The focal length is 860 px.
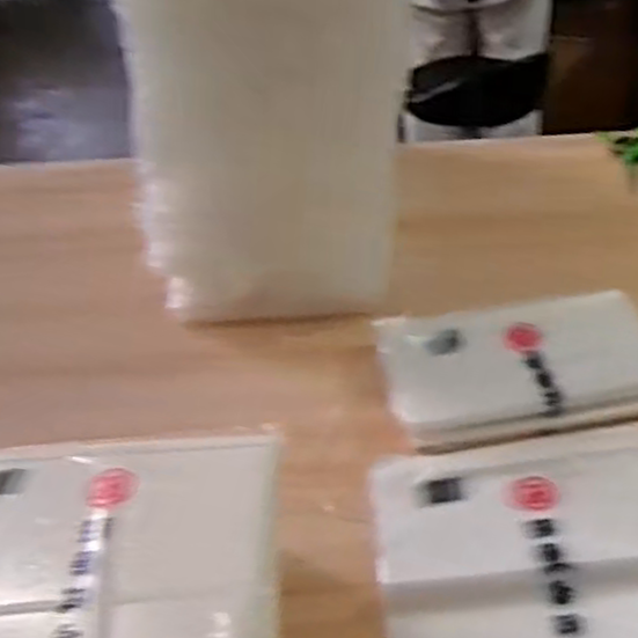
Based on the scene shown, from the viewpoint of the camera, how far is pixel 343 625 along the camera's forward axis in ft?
2.32

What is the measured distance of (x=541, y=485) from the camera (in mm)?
821

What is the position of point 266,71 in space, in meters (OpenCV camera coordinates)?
(-0.049, -0.239, 0.897)

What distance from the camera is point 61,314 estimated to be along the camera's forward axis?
1.32 m

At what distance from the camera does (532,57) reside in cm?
230.6

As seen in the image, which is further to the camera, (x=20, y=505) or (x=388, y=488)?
(x=388, y=488)

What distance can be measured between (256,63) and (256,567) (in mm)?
520

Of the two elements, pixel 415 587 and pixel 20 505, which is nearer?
pixel 20 505

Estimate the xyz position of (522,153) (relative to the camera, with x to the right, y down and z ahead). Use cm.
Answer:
(31.2, -24.7, 133.2)

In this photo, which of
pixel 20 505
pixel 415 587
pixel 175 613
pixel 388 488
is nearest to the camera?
pixel 175 613

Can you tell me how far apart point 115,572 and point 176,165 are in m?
0.56

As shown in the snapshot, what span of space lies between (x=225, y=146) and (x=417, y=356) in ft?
1.03

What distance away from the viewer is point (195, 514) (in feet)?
2.07

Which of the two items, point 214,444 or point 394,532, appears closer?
point 214,444

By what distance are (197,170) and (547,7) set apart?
1.79 metres

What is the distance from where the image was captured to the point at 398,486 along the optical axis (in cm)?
83.5

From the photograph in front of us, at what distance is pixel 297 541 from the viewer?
0.81 metres

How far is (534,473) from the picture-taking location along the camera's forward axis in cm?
83.3

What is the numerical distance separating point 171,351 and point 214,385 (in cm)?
8.7

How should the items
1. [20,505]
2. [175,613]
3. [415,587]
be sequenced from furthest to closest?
1. [415,587]
2. [20,505]
3. [175,613]

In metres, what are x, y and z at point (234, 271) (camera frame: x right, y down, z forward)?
(-0.101, -0.054, 1.077)

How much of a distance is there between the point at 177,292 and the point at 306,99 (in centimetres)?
32.6

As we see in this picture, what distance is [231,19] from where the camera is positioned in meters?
0.84
